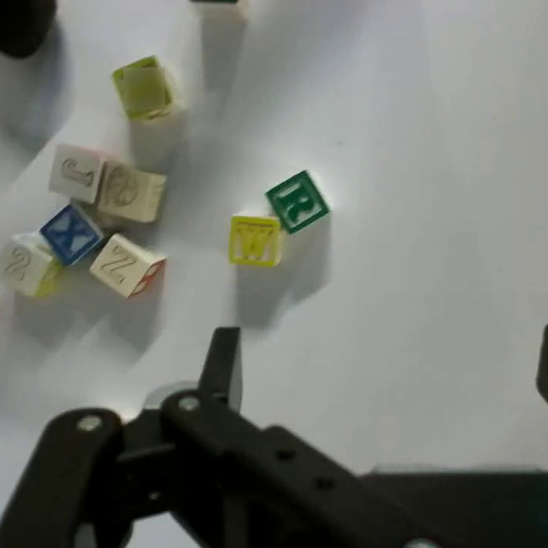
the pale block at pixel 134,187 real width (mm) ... 36
